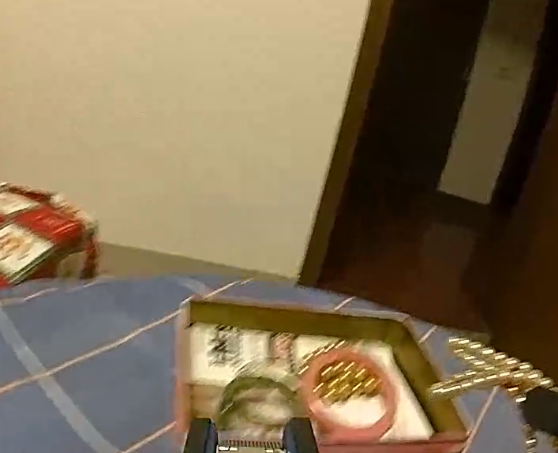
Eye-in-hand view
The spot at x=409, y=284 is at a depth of 2.04 metres.
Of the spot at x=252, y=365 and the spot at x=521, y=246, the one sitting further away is the spot at x=521, y=246.
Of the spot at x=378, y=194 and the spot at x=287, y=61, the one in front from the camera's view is the spot at x=287, y=61.
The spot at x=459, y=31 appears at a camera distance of 2.81 metres.
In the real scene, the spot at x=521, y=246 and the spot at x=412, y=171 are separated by 1.52 metres, point to point.
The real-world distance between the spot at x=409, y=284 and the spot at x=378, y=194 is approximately 1.20 metres.
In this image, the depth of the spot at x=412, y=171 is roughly 3.16 metres.
